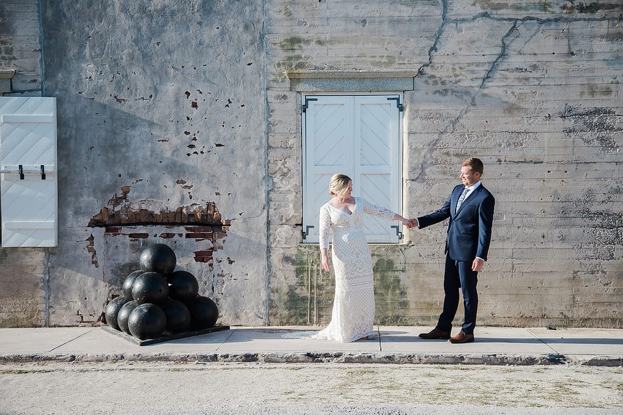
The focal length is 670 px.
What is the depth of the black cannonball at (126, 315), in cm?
720.3
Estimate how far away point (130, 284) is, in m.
7.449
